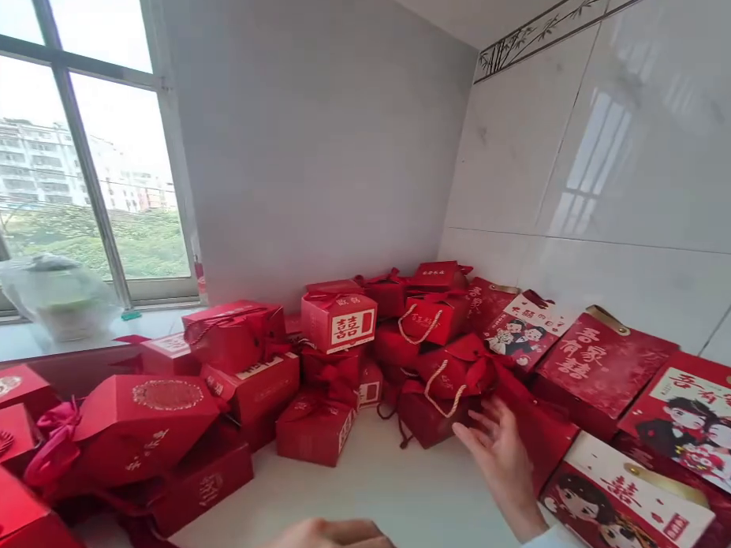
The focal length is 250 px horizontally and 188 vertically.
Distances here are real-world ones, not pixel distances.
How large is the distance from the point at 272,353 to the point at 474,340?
327 millimetres

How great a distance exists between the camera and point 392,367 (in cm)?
49.7

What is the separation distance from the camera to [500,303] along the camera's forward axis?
481mm

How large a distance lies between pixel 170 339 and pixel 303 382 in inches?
9.12

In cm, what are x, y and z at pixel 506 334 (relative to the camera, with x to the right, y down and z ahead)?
(26.1, 14.9, 43.4)

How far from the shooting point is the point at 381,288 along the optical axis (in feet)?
1.643

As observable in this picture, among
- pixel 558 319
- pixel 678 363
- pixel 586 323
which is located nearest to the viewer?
pixel 678 363

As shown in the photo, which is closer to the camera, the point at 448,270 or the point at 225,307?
the point at 225,307

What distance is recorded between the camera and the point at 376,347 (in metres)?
0.527

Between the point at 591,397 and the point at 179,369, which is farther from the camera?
the point at 179,369

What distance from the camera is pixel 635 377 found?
0.288m

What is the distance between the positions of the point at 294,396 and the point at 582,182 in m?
1.482

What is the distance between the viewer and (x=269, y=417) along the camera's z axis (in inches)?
15.98

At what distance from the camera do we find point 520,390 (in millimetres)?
337

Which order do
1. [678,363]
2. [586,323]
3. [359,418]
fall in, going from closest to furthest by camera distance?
[678,363] → [586,323] → [359,418]

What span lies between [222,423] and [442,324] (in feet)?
1.118

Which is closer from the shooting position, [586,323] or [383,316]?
[586,323]

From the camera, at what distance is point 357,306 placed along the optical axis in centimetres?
40.2

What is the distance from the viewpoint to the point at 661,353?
28.2 centimetres

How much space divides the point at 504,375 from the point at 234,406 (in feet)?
1.234

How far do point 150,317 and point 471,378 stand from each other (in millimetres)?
654

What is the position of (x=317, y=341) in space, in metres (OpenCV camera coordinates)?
(-0.073, 0.143, 0.411)

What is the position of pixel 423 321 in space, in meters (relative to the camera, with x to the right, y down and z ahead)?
(0.106, 0.115, 0.442)
